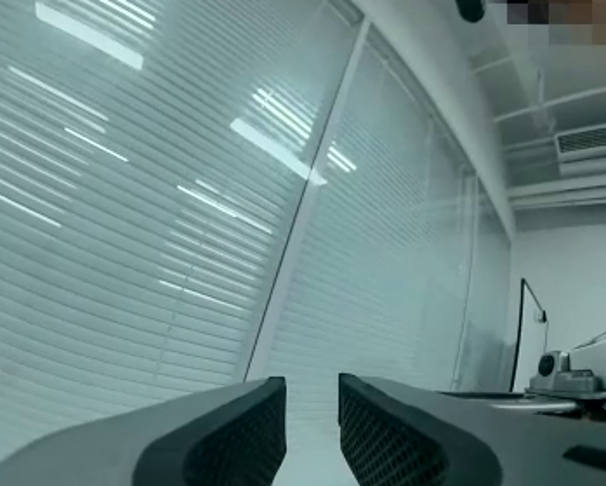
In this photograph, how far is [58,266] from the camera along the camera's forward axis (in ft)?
1.014

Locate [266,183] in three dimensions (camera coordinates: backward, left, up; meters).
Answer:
(-0.550, 0.078, 0.129)

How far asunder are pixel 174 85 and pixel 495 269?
204.0 cm

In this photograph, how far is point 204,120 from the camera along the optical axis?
469 mm

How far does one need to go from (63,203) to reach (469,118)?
1.950 m

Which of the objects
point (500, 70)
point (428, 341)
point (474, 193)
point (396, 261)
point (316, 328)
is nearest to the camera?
point (316, 328)

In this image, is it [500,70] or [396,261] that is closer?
[396,261]

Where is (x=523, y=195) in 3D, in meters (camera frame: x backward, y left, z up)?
(-1.839, -1.880, 0.415)

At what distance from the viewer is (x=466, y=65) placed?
157.6 cm

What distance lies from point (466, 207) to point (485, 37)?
150.1 cm

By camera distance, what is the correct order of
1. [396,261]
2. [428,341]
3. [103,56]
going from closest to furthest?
[103,56] → [396,261] → [428,341]

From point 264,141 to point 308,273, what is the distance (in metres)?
0.313

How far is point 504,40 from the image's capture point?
4.265 ft

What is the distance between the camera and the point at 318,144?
2.074ft

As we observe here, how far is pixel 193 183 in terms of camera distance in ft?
1.491

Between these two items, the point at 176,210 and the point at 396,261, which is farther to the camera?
the point at 396,261

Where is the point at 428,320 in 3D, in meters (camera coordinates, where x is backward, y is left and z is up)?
(-0.937, -0.484, -0.299)

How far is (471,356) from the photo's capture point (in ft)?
4.103

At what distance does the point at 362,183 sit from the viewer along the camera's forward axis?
739 millimetres

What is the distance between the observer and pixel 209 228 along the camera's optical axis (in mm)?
470

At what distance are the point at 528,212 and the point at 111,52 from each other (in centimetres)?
307.8

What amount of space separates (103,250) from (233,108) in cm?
37.5

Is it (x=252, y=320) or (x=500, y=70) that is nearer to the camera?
(x=252, y=320)
